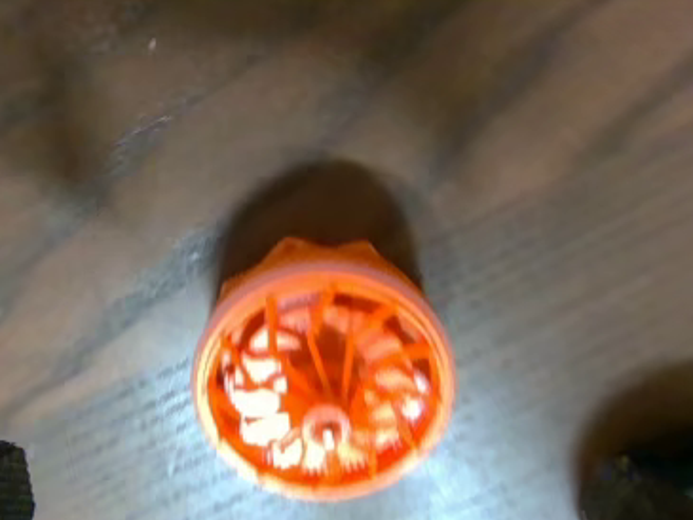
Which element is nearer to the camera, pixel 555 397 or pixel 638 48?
pixel 638 48

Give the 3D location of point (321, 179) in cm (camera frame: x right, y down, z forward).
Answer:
(-0.5, -1.7, 12.8)

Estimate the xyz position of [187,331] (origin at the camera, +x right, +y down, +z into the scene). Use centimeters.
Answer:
(-3.6, 1.6, 13.7)

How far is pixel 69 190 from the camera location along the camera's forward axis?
0.125 m

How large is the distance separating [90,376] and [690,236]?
13.8 centimetres

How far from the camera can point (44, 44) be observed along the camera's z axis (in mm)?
115

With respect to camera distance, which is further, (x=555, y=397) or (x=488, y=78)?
(x=555, y=397)

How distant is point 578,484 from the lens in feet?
0.520

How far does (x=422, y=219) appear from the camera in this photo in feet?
0.433

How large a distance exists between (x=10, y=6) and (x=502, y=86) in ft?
0.314

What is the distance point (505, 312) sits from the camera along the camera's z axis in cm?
14.1

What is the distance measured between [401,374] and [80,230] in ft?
0.240

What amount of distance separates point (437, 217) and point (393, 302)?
0.085 ft

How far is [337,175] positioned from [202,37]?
0.123 feet

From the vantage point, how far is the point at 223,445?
121 millimetres

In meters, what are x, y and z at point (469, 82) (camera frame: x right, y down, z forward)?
(0.024, -0.035, 0.123)

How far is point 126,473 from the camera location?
0.489 feet

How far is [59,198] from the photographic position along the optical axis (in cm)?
12.5

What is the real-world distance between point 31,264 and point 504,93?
4.14 inches

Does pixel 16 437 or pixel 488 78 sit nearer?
pixel 488 78

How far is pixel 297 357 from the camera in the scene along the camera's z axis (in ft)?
0.371
